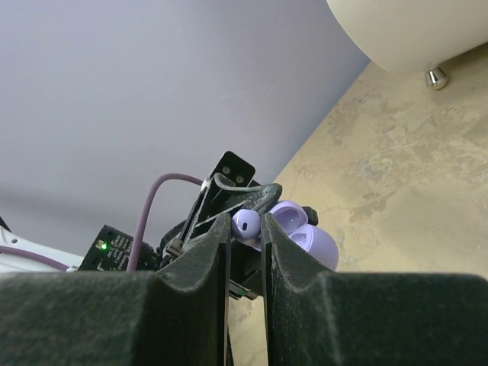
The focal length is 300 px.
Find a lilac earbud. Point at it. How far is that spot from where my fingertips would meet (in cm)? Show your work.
Where the fingertips would meet: at (246, 218), depth: about 15.0 cm
Lilac earbud: at (246, 221), depth: about 14.2 cm
Ahead = object depth - fingertip depth = 14.2 - 15.0 = -0.8 cm
Right of the fingertips: about 0.0 cm
Down from the fingertips: about 0.0 cm
Distance = sqrt(ahead^2 + right^2 + down^2) = sqrt((-0.8)^2 + 0.0^2 + 0.0^2) = 0.8 cm
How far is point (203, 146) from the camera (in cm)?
67.7
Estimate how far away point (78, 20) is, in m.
0.542
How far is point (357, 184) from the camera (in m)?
0.454
